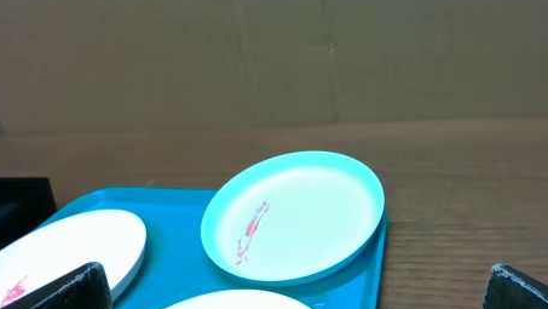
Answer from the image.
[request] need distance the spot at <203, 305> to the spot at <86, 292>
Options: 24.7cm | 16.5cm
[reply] 24.7cm
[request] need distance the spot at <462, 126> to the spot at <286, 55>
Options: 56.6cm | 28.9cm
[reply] 28.9cm
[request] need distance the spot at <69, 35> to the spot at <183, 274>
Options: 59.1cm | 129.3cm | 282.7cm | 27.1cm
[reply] 59.1cm
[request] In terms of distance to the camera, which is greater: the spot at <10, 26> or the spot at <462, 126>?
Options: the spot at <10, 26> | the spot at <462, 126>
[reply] the spot at <10, 26>
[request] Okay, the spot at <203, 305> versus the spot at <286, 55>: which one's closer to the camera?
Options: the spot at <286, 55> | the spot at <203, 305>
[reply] the spot at <203, 305>
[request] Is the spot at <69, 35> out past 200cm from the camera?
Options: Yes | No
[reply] No
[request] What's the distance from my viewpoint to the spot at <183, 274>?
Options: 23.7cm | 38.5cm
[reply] 38.5cm
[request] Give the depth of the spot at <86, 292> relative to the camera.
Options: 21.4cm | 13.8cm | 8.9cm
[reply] 8.9cm
